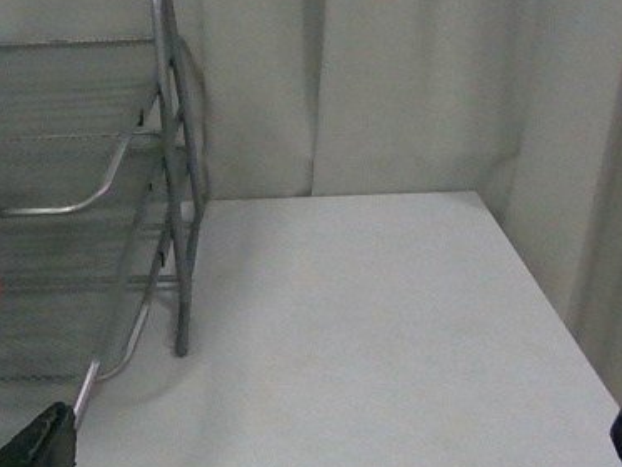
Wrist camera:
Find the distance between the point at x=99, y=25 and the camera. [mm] 609 millimetres
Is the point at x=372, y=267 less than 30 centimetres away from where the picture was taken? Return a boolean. False
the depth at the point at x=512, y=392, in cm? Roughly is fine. 49 centimetres
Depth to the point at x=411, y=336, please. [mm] 551 millimetres
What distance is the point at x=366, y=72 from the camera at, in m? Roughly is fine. 0.69 metres
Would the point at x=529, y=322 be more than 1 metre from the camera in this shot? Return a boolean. False
